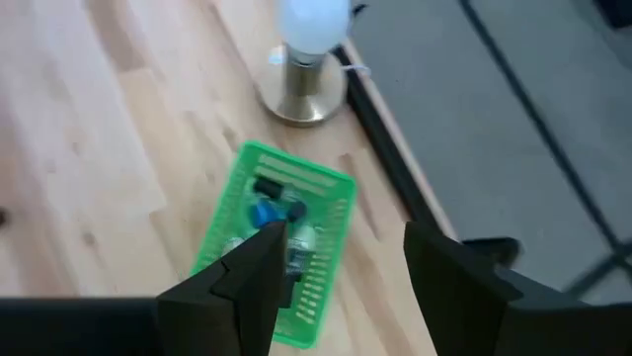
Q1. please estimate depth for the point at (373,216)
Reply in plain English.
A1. Estimated at 362 mm.

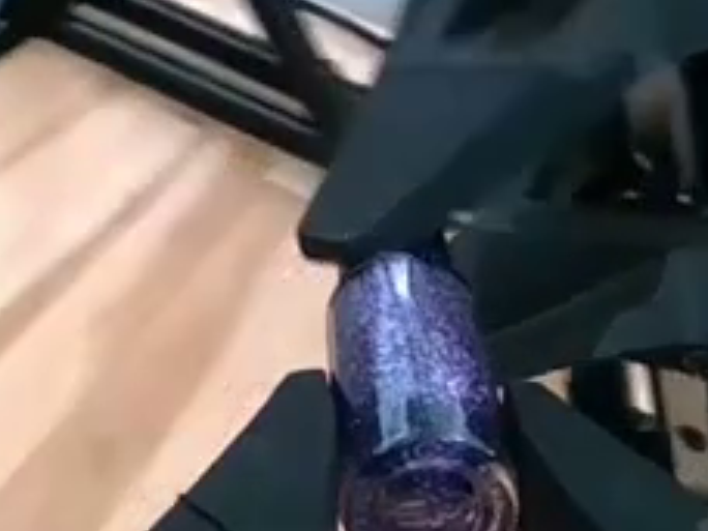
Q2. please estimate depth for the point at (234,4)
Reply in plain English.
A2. Estimated at 702 mm.

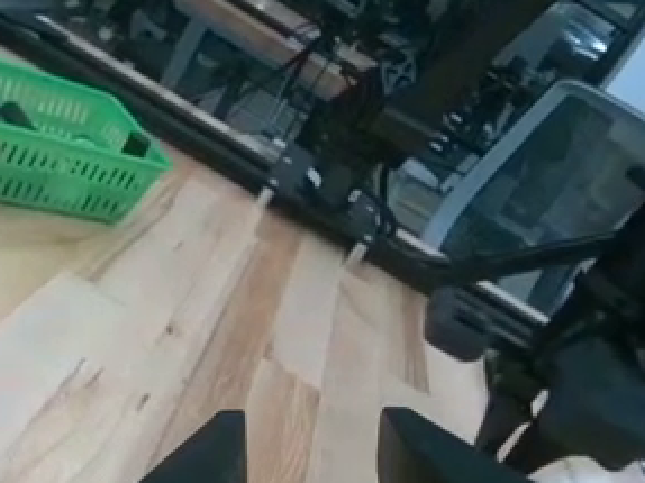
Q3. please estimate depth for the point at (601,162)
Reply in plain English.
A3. Estimated at 1837 mm.

